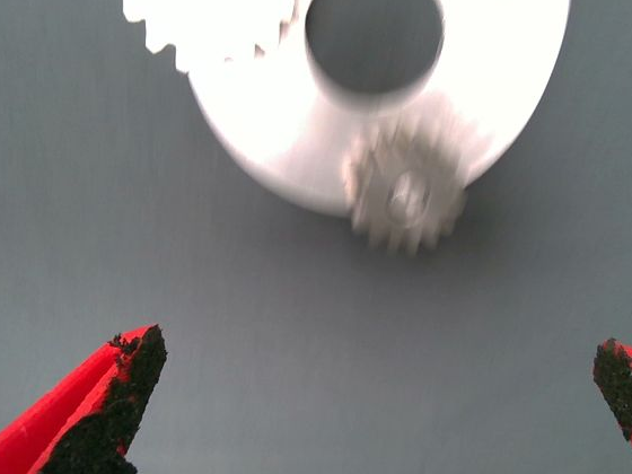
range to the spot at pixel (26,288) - 21.9 centimeters
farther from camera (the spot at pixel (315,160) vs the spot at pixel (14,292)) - the spot at pixel (14,292)
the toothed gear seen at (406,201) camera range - 17.3 centimeters
